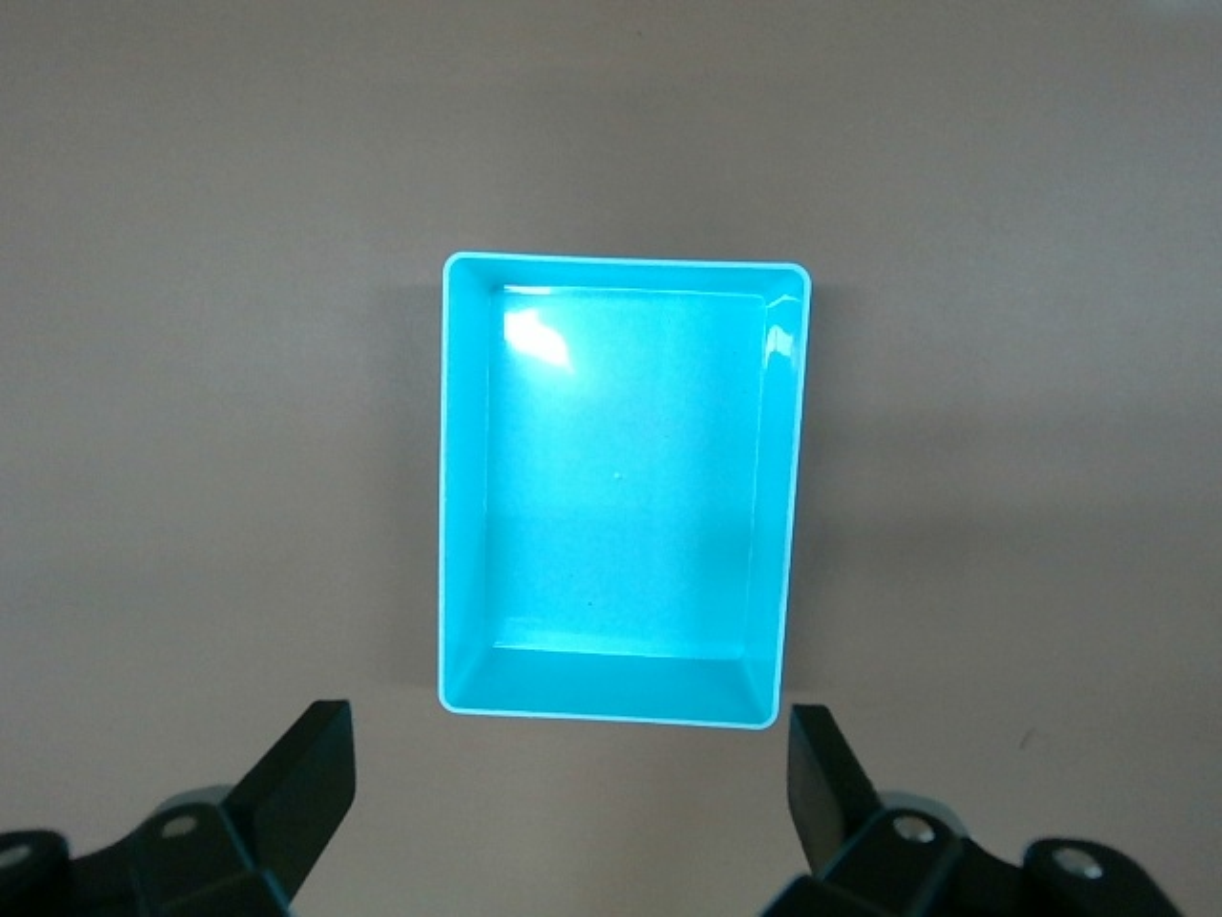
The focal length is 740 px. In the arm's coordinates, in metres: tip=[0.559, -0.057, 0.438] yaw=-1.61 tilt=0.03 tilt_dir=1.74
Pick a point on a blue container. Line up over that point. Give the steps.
Blue container: at (621, 505)
Going straight down, the gripper lands at: (619, 492)
Gap right in the image ≈ 0.001 m
Gap up in the image ≈ -0.010 m
Image right, in the arm's axes = (cos(yaw), sin(yaw)) = (cos(-1.61), sin(-1.61)) = (-0.039, -0.999)
Image up, in the arm's axes = (-sin(yaw), cos(yaw)) = (0.999, -0.039)
Move = gap right × image right + gap up × image up = 0.001 × (-0.039, -0.999) + (-0.010) × (0.999, -0.039) = (-0.010, -0.001) m
Target = tip + move = (0.559, -0.057) + (-0.010, -0.001) = (0.549, -0.058) m
Distance to move = √((-0.010)² + (-0.001)²) = 0.010 m
Lined up before the move (within 0.02 m)? 0.010 < 0.02, so yes
